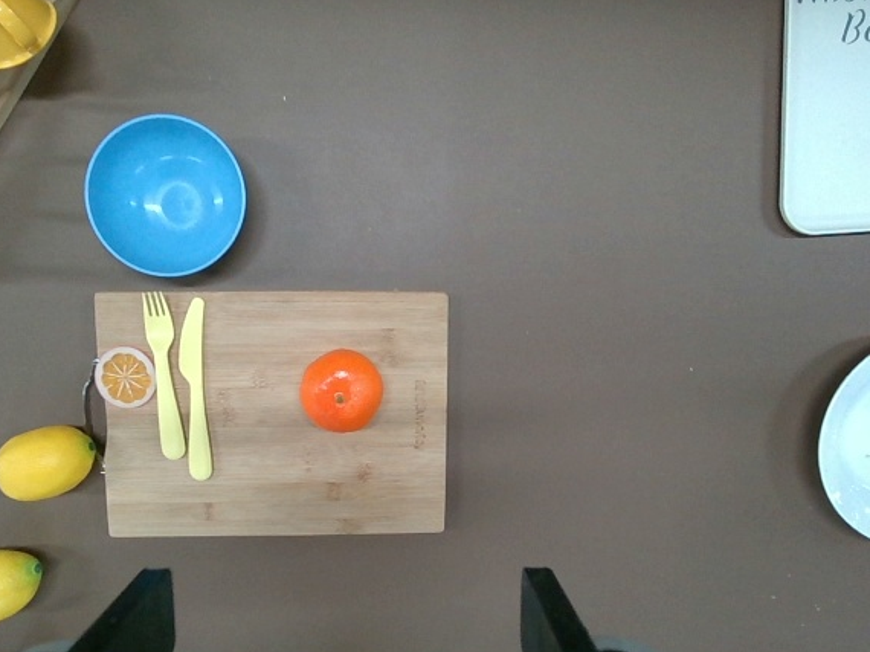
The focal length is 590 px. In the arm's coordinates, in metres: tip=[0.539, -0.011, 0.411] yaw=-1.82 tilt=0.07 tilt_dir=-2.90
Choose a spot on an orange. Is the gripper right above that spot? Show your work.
Orange: at (342, 388)
Going straight down, the gripper lands at: (360, 366)
Error right in the image ≈ -0.015 m
Error up in the image ≈ -0.017 m
Image right, in the arm's axes = (cos(yaw), sin(yaw)) = (cos(-1.82), sin(-1.82)) = (-0.247, -0.969)
Image up, in the arm's axes = (-sin(yaw), cos(yaw)) = (0.969, -0.247)
Move = error right × image right + error up × image up = -0.015 × (-0.247, -0.969) + (-0.017) × (0.969, -0.247) = (-0.013, 0.019) m
Goal = tip + move = (0.539, -0.011) + (-0.013, 0.019) = (0.526, 0.008) m
Length of the move = √((-0.013)² + 0.019²) = 0.023 m
Lined up (within 0.02 m)? 0.023 ≥ 0.02, so no
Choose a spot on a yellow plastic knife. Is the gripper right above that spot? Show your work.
Yellow plastic knife: at (190, 351)
Going straight down, the gripper lands at: (360, 366)
Error right in the image ≈ -0.159 m
Error up in the image ≈ 0.011 m
Image right, in the arm's axes = (cos(yaw), sin(yaw)) = (cos(-1.82), sin(-1.82)) = (-0.247, -0.969)
Image up, in the arm's axes = (-sin(yaw), cos(yaw)) = (0.969, -0.247)
Move = error right × image right + error up × image up = -0.159 × (-0.247, -0.969) + 0.011 × (0.969, -0.247) = (0.050, 0.151) m
Goal = tip + move = (0.539, -0.011) + (0.050, 0.151) = (0.589, 0.140) m
Length of the move = √(0.050² + 0.151²) = 0.159 m
Lined up (within 0.02 m)? 0.159 ≥ 0.02, so no
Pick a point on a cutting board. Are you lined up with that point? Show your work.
Cutting board: at (287, 477)
Going straight down, the gripper lands at: (360, 366)
Error right in the image ≈ -0.074 m
Error up in the image ≈ -0.115 m
Image right, in the arm's axes = (cos(yaw), sin(yaw)) = (cos(-1.82), sin(-1.82)) = (-0.247, -0.969)
Image up, in the arm's axes = (-sin(yaw), cos(yaw)) = (0.969, -0.247)
Move = error right × image right + error up × image up = -0.074 × (-0.247, -0.969) + (-0.115) × (0.969, -0.247) = (-0.093, 0.100) m
Goal = tip + move = (0.539, -0.011) + (-0.093, 0.100) = (0.446, 0.089) m
Length of the move = √((-0.093)² + 0.100²) = 0.137 m
Lined up (within 0.02 m)? 0.137 ≥ 0.02, so no
